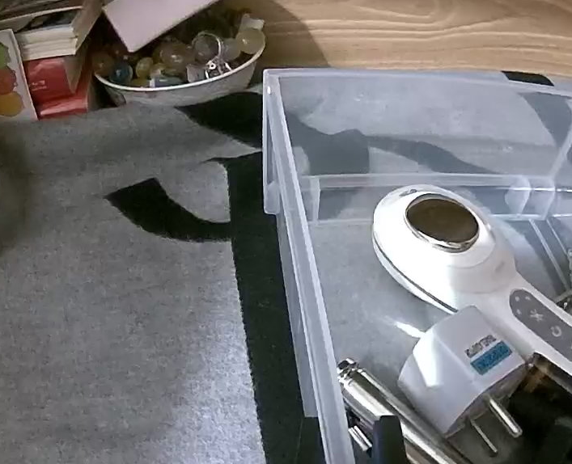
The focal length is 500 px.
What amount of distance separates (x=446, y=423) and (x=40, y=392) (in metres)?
0.156

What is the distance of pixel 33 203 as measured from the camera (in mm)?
240

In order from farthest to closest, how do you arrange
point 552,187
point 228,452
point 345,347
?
point 552,187 → point 345,347 → point 228,452

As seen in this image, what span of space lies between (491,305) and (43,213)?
0.716 ft

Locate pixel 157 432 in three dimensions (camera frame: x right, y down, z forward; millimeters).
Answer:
(-49, 71, 167)

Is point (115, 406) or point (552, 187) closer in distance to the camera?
point (115, 406)

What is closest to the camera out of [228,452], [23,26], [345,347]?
[228,452]

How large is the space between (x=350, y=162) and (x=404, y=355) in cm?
9.2

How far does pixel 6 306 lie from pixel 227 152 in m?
0.144

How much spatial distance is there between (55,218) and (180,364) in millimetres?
109

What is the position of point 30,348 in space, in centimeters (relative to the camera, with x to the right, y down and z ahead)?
(-11.1, 4.5, 18.9)

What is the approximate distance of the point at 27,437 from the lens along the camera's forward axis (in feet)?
0.532

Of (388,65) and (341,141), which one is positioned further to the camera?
(388,65)

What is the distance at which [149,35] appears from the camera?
26.5cm

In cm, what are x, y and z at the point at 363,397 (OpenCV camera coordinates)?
(2.6, 5.7, 16.4)

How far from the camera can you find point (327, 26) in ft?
1.193

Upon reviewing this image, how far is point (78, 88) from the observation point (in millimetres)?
258

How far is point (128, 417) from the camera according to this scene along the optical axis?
171 millimetres

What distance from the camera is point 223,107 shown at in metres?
0.280

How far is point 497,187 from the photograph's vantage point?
9.74 inches

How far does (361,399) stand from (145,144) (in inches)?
7.12

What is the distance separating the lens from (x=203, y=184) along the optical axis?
260 millimetres

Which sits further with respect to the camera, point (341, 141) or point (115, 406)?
point (341, 141)
